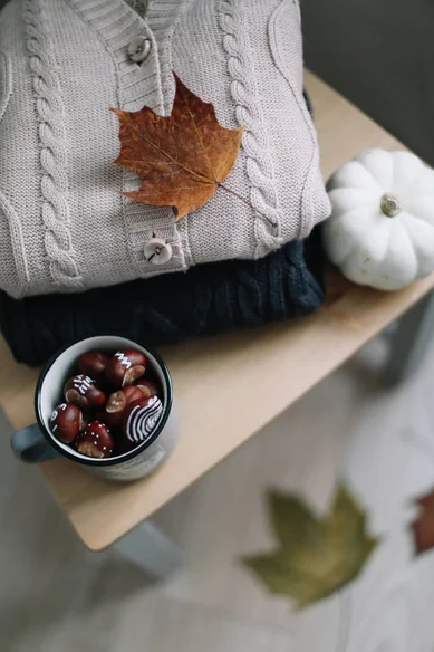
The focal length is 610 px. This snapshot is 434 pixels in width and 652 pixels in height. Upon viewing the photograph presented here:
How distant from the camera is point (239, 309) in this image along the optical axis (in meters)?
0.56

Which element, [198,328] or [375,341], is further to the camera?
[375,341]

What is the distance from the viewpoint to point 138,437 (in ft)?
1.61

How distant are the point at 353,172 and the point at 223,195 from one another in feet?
0.50

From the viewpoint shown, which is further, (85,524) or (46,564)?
(46,564)

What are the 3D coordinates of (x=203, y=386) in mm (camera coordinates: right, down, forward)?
(-13, 58, 583)

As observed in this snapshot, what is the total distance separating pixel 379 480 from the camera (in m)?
0.91

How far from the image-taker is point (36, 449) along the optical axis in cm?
50

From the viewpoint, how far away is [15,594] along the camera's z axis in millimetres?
881

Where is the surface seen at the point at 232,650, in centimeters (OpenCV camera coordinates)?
(2, 44, 84)

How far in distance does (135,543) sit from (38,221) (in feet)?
1.23

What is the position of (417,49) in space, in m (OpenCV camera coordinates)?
(0.26, -0.36, 0.80)

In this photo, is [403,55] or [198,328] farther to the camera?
[403,55]

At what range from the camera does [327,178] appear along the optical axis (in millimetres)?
652

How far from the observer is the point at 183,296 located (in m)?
0.55

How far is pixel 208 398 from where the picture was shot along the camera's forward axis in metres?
0.58

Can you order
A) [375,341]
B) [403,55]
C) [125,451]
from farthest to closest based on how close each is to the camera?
1. [375,341]
2. [403,55]
3. [125,451]

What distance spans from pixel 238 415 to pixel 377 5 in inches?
22.4

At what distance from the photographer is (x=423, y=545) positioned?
877 mm

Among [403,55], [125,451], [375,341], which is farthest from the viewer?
[375,341]

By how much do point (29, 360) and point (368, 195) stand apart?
1.14 ft

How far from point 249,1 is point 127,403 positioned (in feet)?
1.22

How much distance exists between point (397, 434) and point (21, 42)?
0.73 metres
